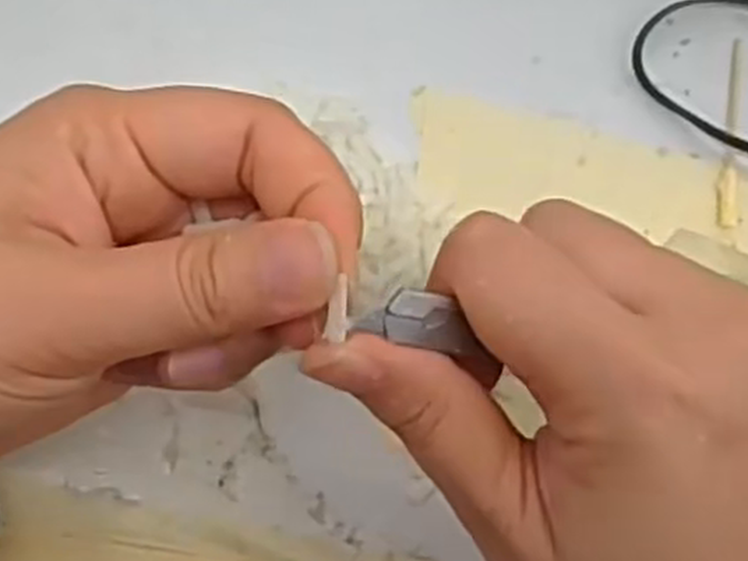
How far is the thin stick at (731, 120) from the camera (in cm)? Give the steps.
Opposite edges: (733, 41), (728, 238)
Physical size ≈ 6.0 cm
Apparent size = √((733 - 728)² + (238 - 41)²) = 197 px
Focal length ≈ 960 px
Depth = focal length · physical size / apparent size = 960 · 6.0 / 197 = 29.2 cm
